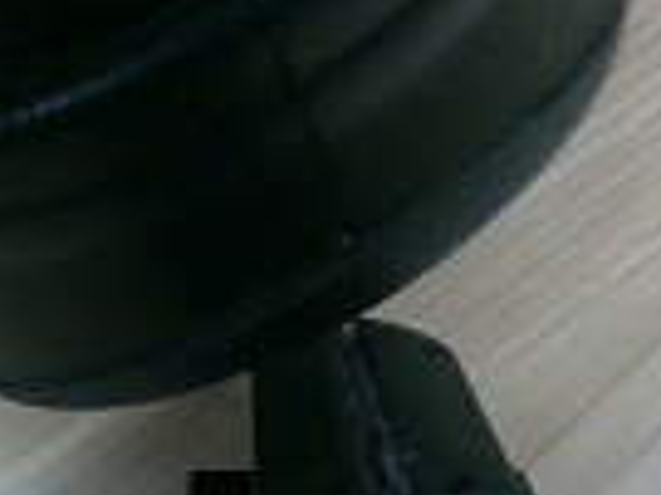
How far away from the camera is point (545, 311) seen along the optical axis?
0.126 m

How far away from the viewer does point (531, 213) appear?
129 millimetres

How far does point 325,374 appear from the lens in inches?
3.64

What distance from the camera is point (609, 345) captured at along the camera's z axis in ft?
0.407

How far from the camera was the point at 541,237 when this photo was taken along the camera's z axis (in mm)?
128

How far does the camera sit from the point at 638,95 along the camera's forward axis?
0.131 m

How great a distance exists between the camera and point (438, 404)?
89 millimetres

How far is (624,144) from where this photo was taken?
13.0 centimetres

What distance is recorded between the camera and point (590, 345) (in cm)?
12.4
